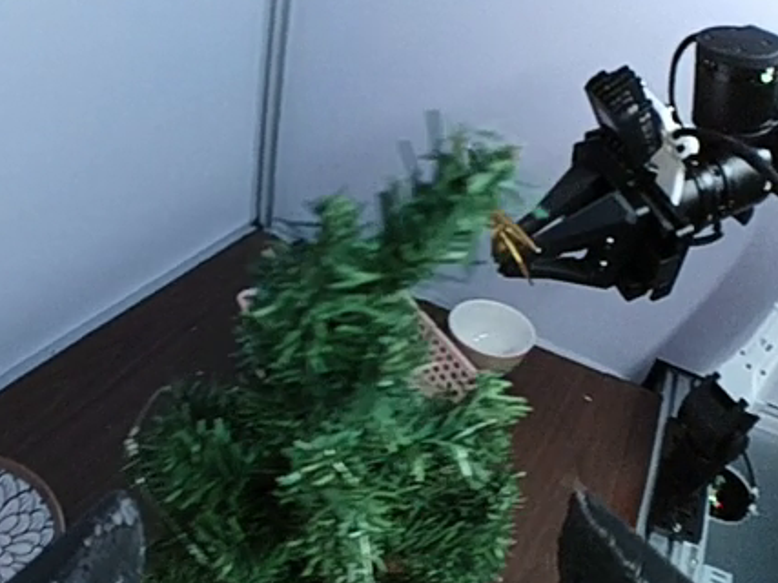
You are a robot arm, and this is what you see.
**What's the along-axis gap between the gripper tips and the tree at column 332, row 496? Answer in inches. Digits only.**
3.2

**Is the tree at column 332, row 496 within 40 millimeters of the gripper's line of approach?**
no

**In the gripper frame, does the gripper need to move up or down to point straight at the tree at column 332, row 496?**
down

